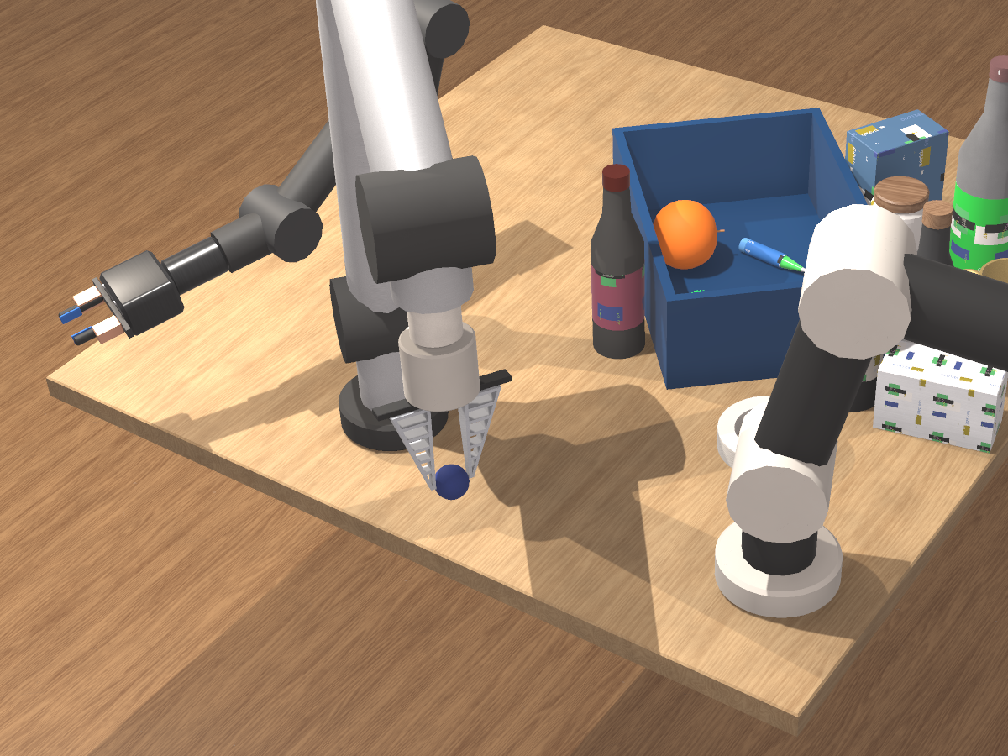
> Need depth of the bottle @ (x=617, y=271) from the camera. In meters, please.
About 2.1 m.
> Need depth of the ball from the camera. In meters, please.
About 1.7 m.
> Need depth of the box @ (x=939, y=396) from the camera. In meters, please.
About 2.0 m.
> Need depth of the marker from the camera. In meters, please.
About 2.3 m.
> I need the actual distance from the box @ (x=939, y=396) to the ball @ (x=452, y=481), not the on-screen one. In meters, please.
I'd say 0.6 m.
